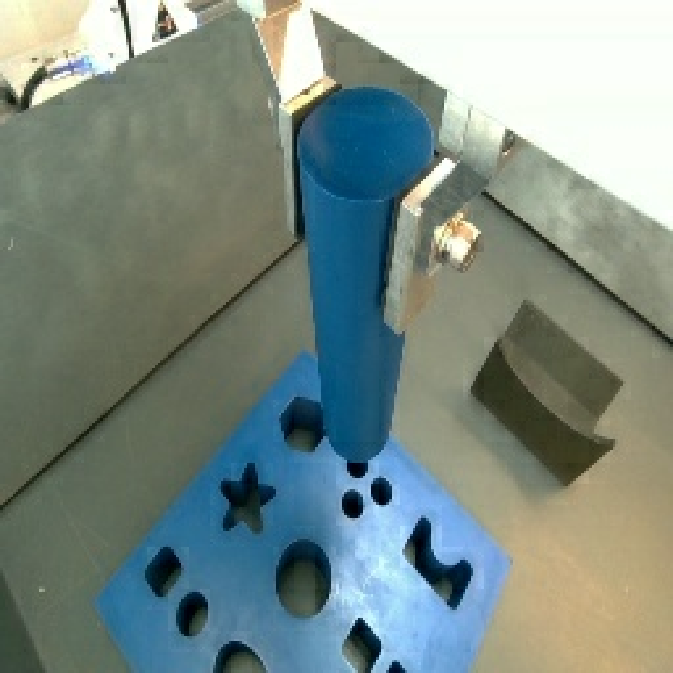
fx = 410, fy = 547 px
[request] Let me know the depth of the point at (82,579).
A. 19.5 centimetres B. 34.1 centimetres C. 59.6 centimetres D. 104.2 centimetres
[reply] B
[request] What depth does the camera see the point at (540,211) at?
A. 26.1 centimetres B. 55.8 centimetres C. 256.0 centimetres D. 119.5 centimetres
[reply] B
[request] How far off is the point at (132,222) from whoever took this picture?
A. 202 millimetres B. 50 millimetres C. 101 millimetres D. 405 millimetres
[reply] D
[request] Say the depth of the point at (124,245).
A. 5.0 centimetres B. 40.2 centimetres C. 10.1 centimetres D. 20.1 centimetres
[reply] B
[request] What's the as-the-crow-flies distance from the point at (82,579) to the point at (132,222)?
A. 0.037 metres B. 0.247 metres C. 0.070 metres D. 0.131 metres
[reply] B
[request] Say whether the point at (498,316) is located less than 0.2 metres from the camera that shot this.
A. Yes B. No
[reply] B
